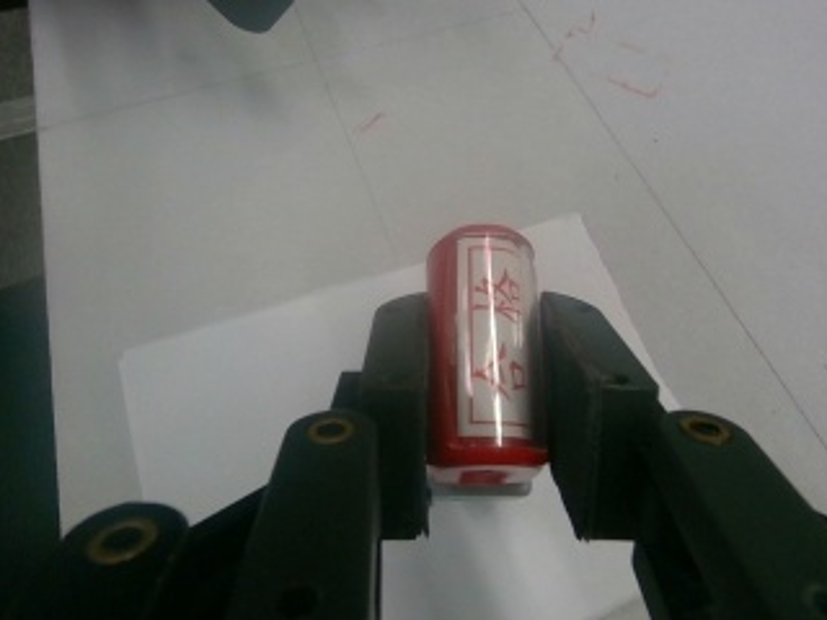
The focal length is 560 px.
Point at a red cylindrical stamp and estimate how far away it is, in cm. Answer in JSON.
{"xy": [484, 450], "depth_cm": 8.5}
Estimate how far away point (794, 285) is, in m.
0.18
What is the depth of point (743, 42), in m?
0.23
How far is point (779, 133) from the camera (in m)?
0.21
